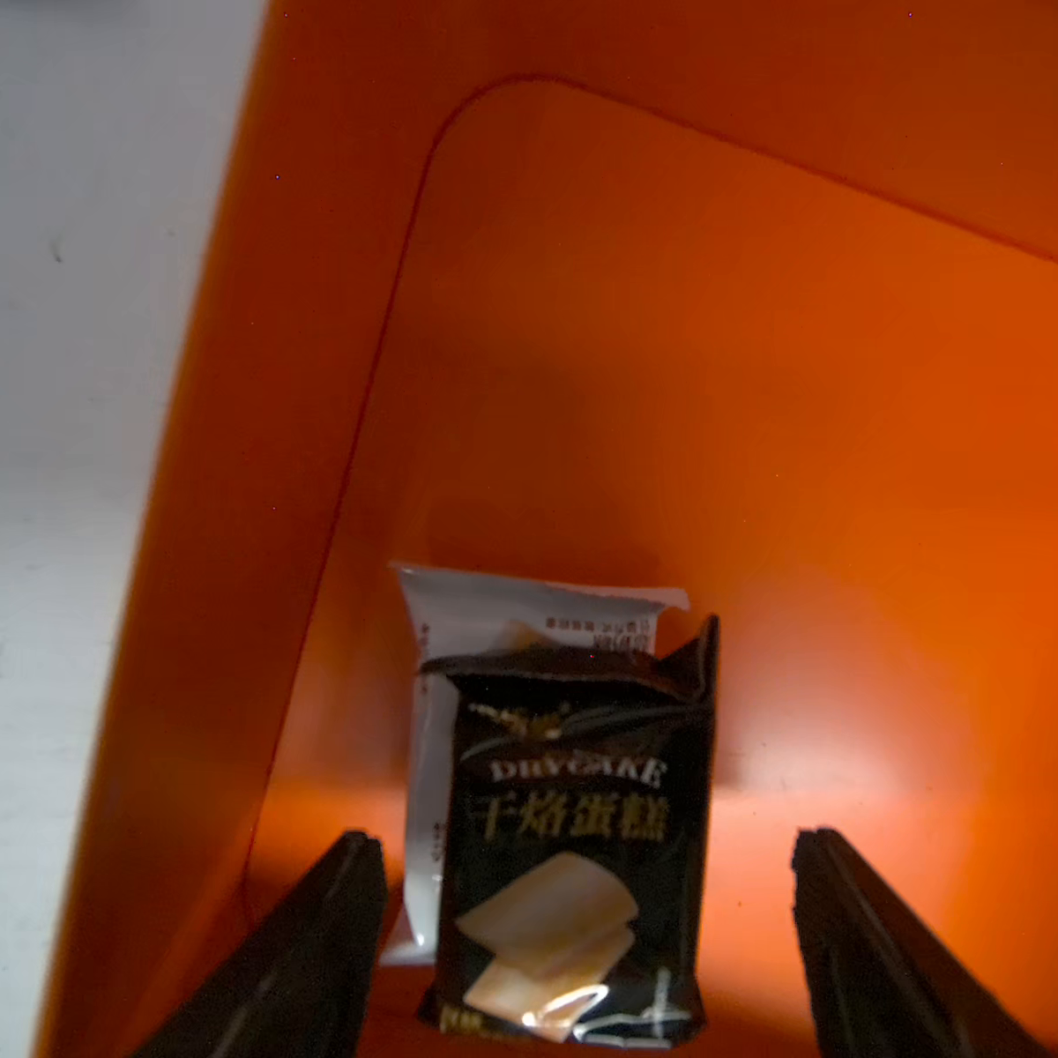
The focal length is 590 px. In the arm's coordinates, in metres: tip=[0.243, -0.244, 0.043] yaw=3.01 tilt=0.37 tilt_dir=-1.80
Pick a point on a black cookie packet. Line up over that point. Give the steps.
Black cookie packet: at (570, 853)
Going straight down, the gripper lands at: (593, 853)
Error right in the image ≈ -0.004 m
Error up in the image ≈ -0.001 m
Image right, in the arm's axes = (cos(yaw), sin(yaw)) = (cos(3.01), sin(3.01)) = (-0.991, 0.131)
Image up, in the arm's axes = (-sin(yaw), cos(yaw)) = (-0.131, -0.991)
Move = error right · image right + error up · image up = -0.004 · (-0.991, 0.131) + (-0.001) · (-0.131, -0.991) = (0.004, 0.000) m
Target = tip + move = (0.243, -0.244) + (0.004, 0.000) = (0.247, -0.244) m
Distance to move = √(0.004² + 0.000²) = 0.004 m
Already lined up (within 0.02 m)? 0.004 < 0.02, so yes
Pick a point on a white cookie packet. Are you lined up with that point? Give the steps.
White cookie packet: at (459, 623)
Going straight down, the gripper lands at: (593, 853)
Error right in the image ≈ -0.023 m
Error up in the image ≈ 0.031 m
Image right, in the arm's axes = (cos(yaw), sin(yaw)) = (cos(3.01), sin(3.01)) = (-0.991, 0.131)
Image up, in the arm's axes = (-sin(yaw), cos(yaw)) = (-0.131, -0.991)
Move = error right · image right + error up · image up = -0.023 · (-0.991, 0.131) + 0.031 · (-0.131, -0.991) = (0.019, -0.034) m
Target = tip + move = (0.243, -0.244) + (0.019, -0.034) = (0.262, -0.278) m
Distance to move = √(0.019² + (-0.034)²) = 0.039 m
Lined up (within 0.02 m)? 0.039 ≥ 0.02, so no
